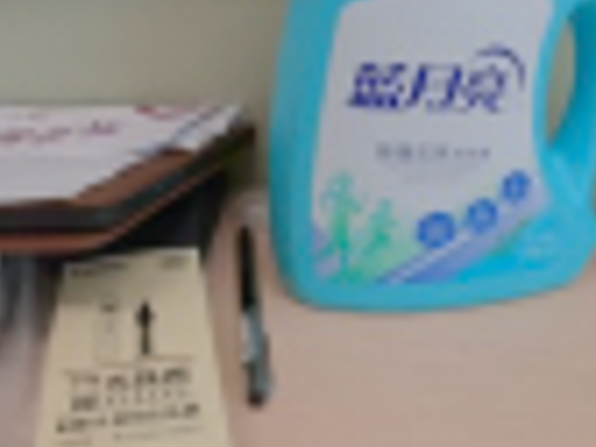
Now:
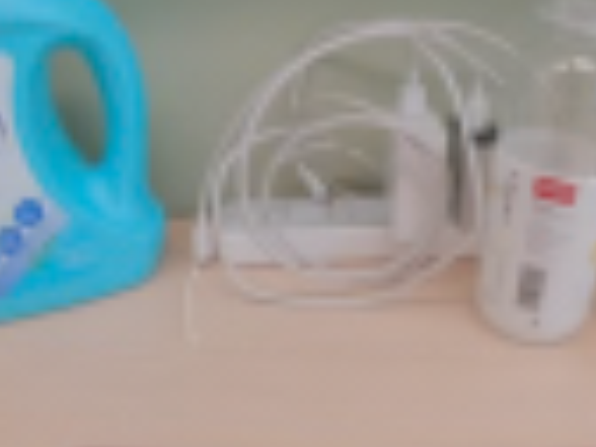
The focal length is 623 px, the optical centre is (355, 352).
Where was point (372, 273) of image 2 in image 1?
out of view
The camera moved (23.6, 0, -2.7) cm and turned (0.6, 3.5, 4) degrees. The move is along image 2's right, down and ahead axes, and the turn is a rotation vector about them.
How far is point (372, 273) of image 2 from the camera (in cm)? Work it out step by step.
Same point in image 1: out of view, so can't triangulate
Depth by eye ≈ 37.0 cm
